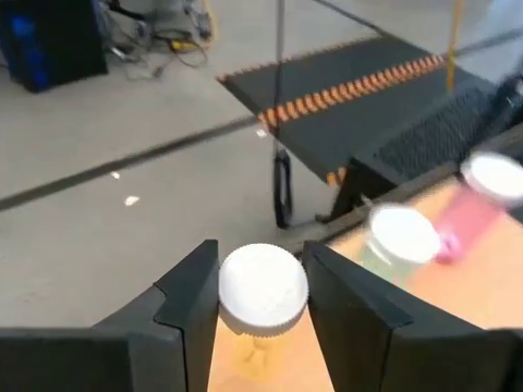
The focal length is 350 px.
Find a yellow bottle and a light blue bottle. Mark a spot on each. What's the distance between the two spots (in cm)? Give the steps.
Yellow bottle: pixel (263, 289), depth ≈ 9.5 cm
Light blue bottle: pixel (401, 242), depth ≈ 13.7 cm
Gap in the image plane ≈ 5.9 cm
Depth gap = 13.7 − 9.5 = 4.2 cm
Distance = √(gap in the image plane² + depth gap²) = √(5.9² + 4.2²) = 7.2 cm
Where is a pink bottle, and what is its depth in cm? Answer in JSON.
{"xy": [485, 201], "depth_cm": 16.4}
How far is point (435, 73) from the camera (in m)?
2.115
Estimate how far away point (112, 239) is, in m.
1.286
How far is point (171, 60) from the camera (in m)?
2.190
